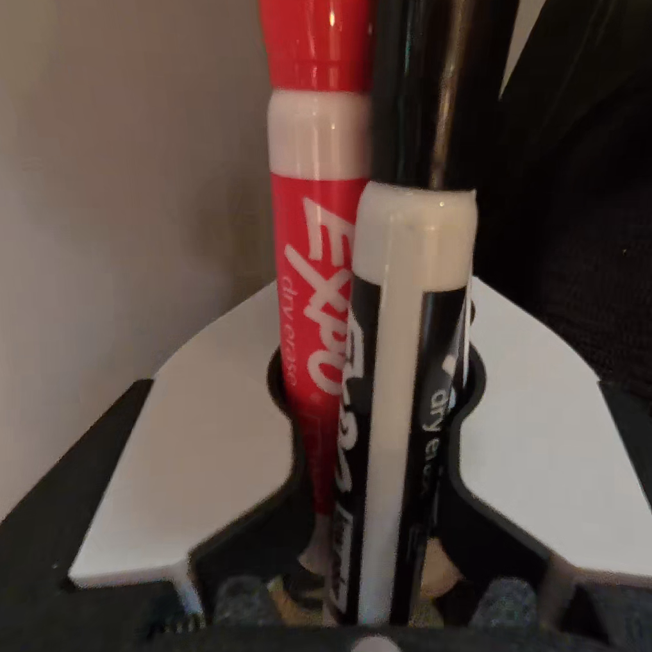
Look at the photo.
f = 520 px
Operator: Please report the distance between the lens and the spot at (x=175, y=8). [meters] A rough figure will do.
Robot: about 0.12m
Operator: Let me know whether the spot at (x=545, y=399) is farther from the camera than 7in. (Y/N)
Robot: N
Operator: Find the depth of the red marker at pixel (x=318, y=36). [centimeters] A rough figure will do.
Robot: about 7cm
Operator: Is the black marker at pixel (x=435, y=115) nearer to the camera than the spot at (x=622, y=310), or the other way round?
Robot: the black marker at pixel (x=435, y=115)
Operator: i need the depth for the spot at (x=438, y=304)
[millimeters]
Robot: about 69mm
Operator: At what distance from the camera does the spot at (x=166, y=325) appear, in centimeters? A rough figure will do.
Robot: about 14cm
